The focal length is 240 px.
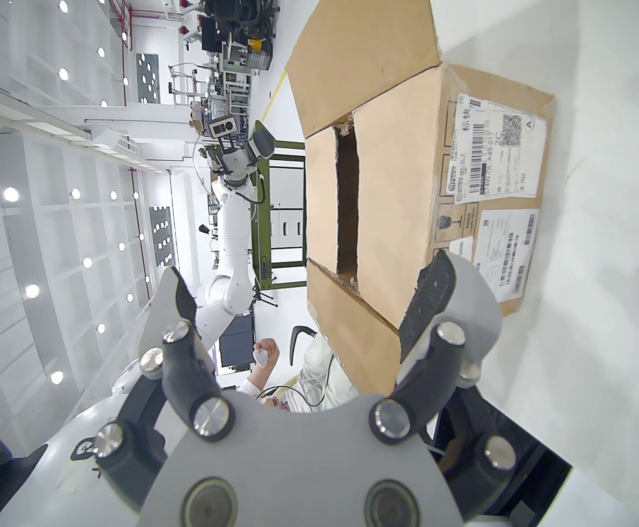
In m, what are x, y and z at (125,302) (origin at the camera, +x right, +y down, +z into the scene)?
(-4.482, 1.192, 5.611)

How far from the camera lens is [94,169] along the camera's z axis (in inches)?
197.51

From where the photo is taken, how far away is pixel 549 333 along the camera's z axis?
236mm

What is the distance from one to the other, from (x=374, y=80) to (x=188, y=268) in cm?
702.6

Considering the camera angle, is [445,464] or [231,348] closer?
[445,464]

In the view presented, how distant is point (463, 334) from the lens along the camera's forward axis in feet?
0.232

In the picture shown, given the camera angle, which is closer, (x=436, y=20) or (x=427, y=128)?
(x=427, y=128)

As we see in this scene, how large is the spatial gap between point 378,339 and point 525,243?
193 mm

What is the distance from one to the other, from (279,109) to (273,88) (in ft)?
1.637

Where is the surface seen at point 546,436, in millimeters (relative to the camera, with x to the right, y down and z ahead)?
(274, 211, 236)

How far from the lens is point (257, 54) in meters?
3.449

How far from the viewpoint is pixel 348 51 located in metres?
0.233

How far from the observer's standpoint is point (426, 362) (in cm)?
6.6

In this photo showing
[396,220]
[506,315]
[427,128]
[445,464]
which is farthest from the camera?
[506,315]

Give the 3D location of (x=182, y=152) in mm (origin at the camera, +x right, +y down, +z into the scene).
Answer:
(-3249, -2569, 5949)

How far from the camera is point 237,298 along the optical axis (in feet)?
2.179

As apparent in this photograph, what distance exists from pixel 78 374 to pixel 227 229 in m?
5.722

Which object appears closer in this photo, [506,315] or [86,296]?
[506,315]

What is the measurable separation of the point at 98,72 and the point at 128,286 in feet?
15.745

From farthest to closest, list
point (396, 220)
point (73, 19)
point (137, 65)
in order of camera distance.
point (137, 65), point (73, 19), point (396, 220)

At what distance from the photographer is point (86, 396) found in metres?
4.058

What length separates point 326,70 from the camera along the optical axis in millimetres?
283

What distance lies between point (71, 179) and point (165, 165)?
216.5 centimetres
